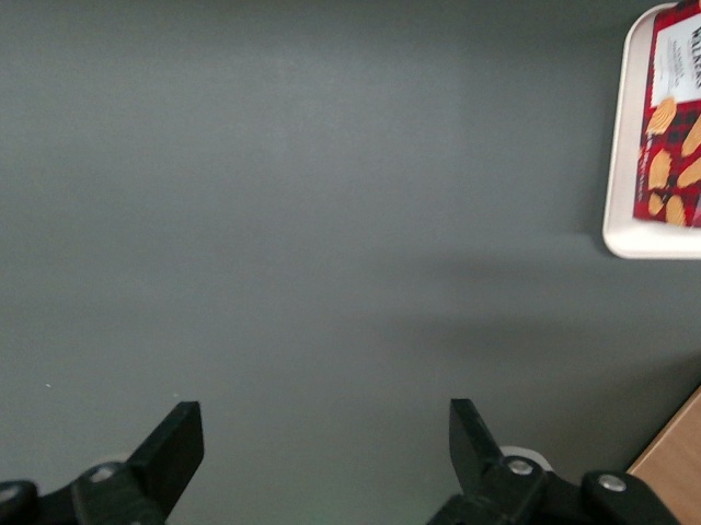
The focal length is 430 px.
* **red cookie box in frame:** Y
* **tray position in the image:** x=623, y=163
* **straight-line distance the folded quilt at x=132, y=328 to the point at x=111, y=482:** not in view
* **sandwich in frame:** N
